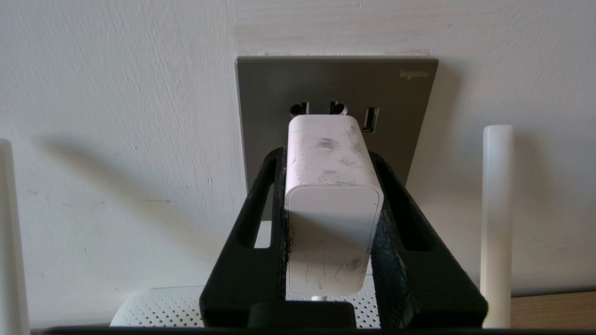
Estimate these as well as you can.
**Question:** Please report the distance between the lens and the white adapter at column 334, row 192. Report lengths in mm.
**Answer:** about 90 mm

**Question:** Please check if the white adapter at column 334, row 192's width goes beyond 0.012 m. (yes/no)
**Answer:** yes

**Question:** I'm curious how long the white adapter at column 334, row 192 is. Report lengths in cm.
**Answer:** about 7.0 cm

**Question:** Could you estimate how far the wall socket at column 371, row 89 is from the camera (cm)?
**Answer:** about 13.7 cm

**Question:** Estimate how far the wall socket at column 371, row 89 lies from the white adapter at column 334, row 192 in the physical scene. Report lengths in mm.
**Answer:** about 68 mm

